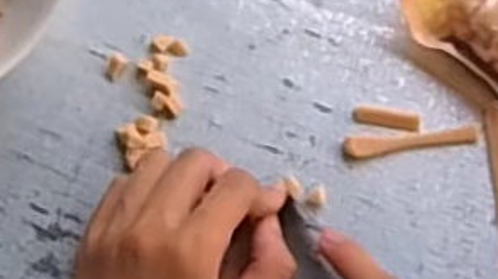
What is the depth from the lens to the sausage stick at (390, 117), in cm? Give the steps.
Opposite edges: (351, 112), (421, 124)
Actual size across the view ~ 3.5 cm
Size in the image = sqrt((421 - 351)**2 + (124 - 112)**2) = 71 px
Focal length ~ 970 px
Distance = focal length * actual size / size in the image = 970 * 3.5 / 71 = 47.8 cm
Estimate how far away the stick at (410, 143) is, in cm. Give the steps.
Opposite edges: (341, 148), (478, 137)
Actual size across the view ~ 6.7 cm
Size in the image = sqrt((478 - 341)**2 + (148 - 137)**2) = 137 px
Distance = focal length * actual size / size in the image = 970 * 6.7 / 137 = 47.4 cm
